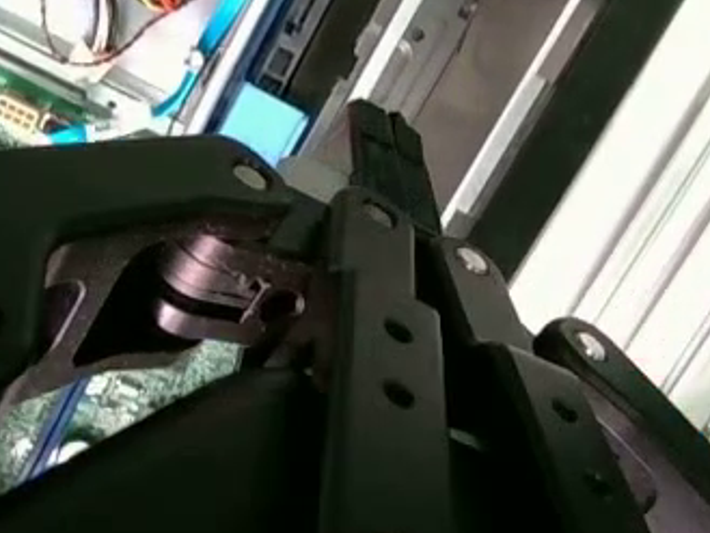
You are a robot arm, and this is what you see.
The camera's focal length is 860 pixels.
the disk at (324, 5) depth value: 9.5 inches.
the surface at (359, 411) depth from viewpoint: 3.2 inches.
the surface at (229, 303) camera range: 4.5 inches.
